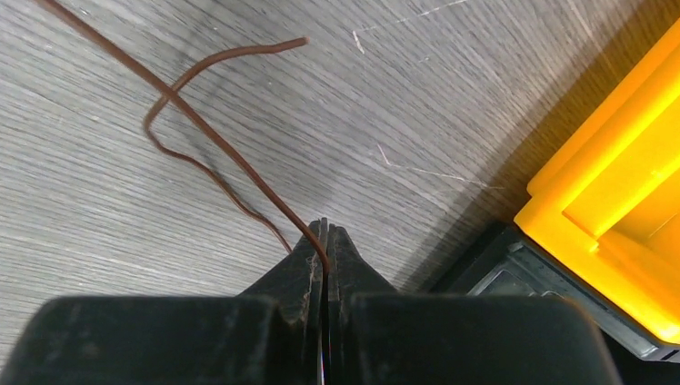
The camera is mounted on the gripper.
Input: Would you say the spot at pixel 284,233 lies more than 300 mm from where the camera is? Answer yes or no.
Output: No
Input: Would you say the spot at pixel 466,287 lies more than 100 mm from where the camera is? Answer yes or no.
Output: Yes
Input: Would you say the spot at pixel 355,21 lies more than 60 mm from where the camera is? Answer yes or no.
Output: Yes
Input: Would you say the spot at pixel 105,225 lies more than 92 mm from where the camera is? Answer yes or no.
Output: Yes
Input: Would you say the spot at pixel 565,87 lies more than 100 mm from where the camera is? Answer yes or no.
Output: Yes
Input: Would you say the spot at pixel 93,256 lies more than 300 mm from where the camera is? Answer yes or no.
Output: No
